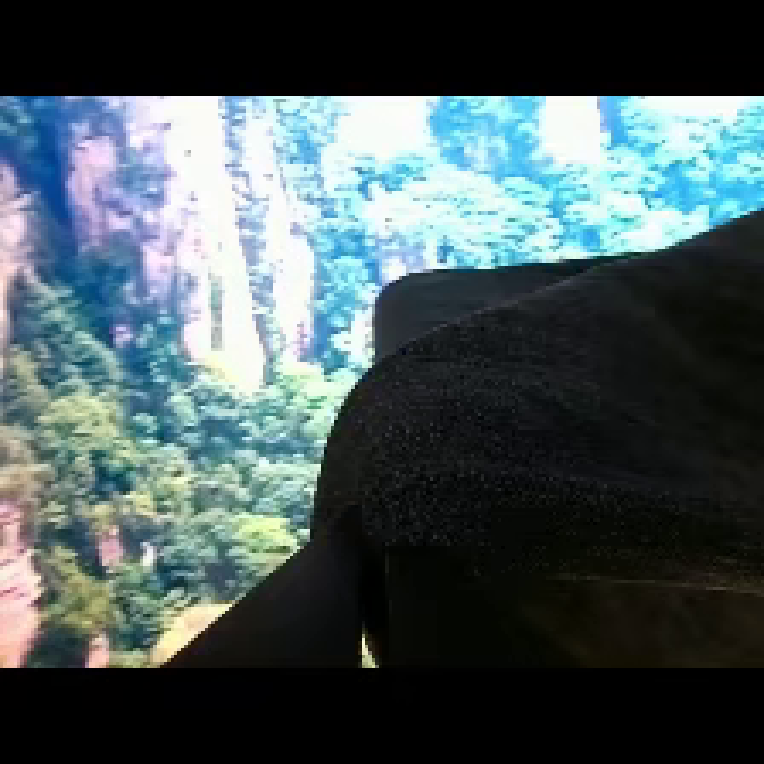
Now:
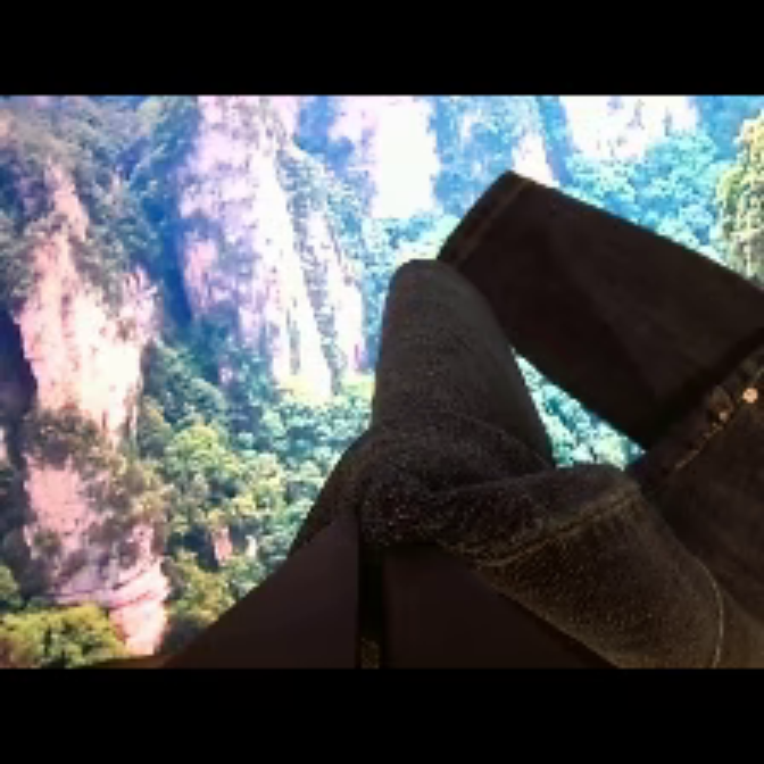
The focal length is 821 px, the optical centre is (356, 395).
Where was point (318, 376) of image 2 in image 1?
[247, 357]
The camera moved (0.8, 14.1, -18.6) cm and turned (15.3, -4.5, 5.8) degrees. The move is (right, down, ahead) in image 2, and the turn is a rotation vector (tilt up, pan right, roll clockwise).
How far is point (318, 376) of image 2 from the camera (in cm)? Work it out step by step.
Same point in image 1: (247, 357)
Lens distortion: small
Corrected for the turn = (247, 357) rotated by (-15.3, 4.5, -5.8) degrees = (318, 587)
Shift in y = 587 - 376 = 211 px
Pixels from centre = 587 - 395 = 192 px
Depth = (focal length * move down - pixels from centre * move ahead) / shift = (821 * 14.1 - 192 * (-18.6)) / 211 = (11576.1 - (-3571.2)) / 211 = 15147.3 / 211 = 71.8 cm
